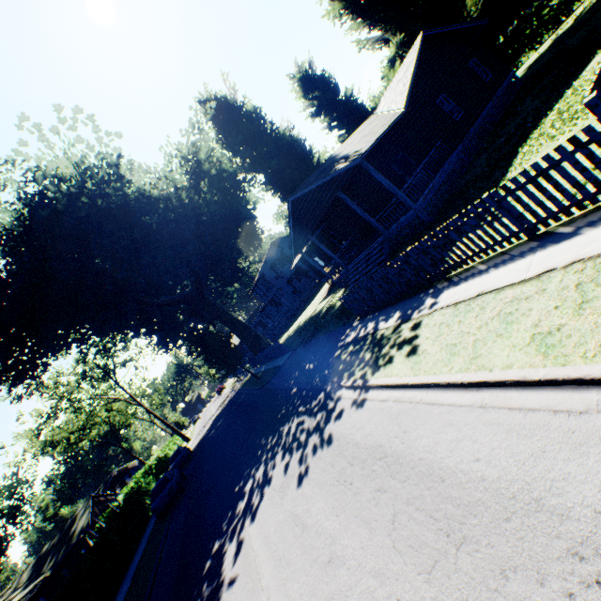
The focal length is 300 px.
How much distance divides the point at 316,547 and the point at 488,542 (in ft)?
10.2

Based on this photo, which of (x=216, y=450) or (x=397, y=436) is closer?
(x=397, y=436)

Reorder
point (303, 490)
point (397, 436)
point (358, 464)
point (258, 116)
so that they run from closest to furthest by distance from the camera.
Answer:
point (397, 436)
point (358, 464)
point (303, 490)
point (258, 116)

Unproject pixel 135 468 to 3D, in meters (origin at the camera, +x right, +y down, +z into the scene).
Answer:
(-31.21, 31.74, 56.91)

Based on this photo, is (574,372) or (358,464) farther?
(358,464)

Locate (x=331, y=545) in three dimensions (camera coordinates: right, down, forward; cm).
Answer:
(48, 389, 477)

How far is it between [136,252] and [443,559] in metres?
27.1

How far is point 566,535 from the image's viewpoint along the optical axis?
2518 mm

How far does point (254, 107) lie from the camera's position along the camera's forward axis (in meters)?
28.3

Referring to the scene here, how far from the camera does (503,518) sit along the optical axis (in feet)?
9.84

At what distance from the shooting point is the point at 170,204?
28.6m

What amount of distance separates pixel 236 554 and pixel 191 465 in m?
22.0

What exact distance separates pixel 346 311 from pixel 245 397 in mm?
15590

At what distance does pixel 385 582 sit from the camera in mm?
3564

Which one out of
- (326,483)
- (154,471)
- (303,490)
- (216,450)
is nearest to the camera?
(326,483)

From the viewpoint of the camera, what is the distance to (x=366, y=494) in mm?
4906

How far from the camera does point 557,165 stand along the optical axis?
195 inches

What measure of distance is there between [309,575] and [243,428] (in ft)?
44.7

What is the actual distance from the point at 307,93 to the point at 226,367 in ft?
94.9

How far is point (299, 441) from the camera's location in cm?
891

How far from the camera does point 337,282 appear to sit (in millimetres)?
23188

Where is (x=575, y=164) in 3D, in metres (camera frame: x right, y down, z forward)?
(4.39, -2.17, 4.80)
